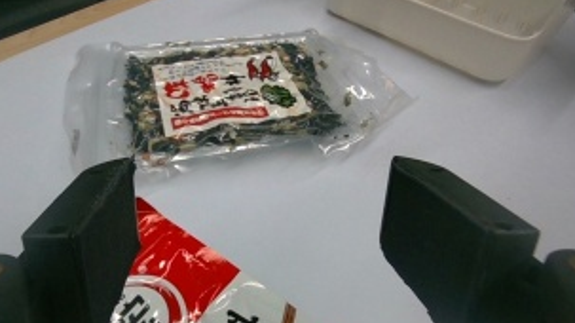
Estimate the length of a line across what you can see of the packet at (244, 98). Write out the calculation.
Physical size: about 27.6 cm
Edge pixels: (66, 110), (399, 88)
Size in pixels = sqrt((399 - 66)^2 + (110 - 88)^2) = 334 px
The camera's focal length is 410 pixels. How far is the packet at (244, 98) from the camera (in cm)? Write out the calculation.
Depth = focal length * physical size / size in pixels = 410 * 27.6 / 334 = 33.9 cm
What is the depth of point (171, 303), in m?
0.244
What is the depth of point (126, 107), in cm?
33.8
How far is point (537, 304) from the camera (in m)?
0.068
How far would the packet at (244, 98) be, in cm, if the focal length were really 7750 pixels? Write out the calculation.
Depth = focal length * physical size / size in pixels = 7750 * 27.6 / 334 = 640.4 cm
